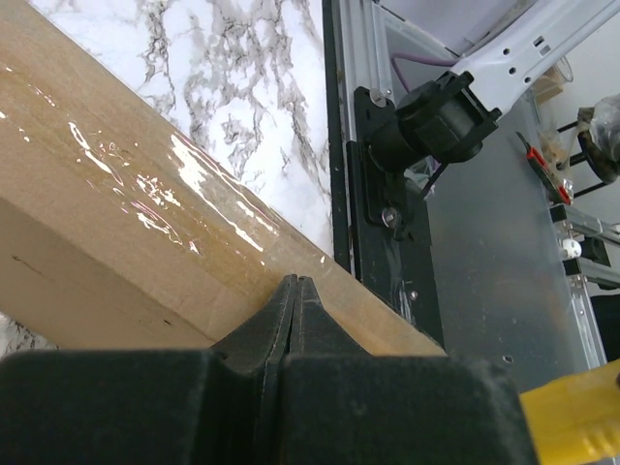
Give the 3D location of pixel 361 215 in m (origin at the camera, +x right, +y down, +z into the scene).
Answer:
(0.059, -0.026, 0.453)

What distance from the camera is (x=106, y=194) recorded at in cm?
12.0

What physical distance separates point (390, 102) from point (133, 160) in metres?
0.481

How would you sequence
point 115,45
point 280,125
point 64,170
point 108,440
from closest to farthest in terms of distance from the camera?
point 108,440, point 64,170, point 115,45, point 280,125

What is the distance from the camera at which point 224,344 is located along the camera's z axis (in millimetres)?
82

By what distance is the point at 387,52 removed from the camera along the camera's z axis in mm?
597

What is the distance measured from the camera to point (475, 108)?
14.58 inches

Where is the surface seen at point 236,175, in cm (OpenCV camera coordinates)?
(-7.4, -6.0, 37.2)

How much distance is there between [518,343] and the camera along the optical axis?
558mm

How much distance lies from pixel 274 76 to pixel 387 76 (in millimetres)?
216

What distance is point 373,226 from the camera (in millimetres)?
457

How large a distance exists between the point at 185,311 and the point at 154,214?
34 millimetres

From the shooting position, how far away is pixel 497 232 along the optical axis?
61.8 cm

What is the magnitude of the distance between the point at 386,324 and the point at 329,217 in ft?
0.875

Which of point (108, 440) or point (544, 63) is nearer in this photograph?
point (108, 440)

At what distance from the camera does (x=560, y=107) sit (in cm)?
186.5

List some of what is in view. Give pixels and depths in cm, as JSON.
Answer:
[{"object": "express box", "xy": [116, 223], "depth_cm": 11.9}]

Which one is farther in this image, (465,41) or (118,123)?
(465,41)
